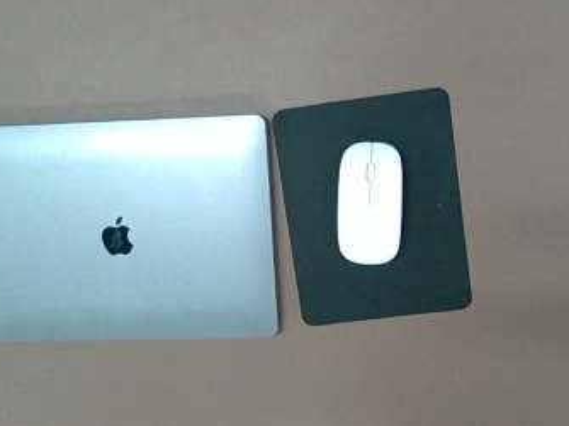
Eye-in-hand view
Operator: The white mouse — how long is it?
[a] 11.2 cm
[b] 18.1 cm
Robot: [a] 11.2 cm
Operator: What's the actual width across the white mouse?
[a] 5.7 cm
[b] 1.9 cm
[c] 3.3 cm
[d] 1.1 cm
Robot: [a] 5.7 cm
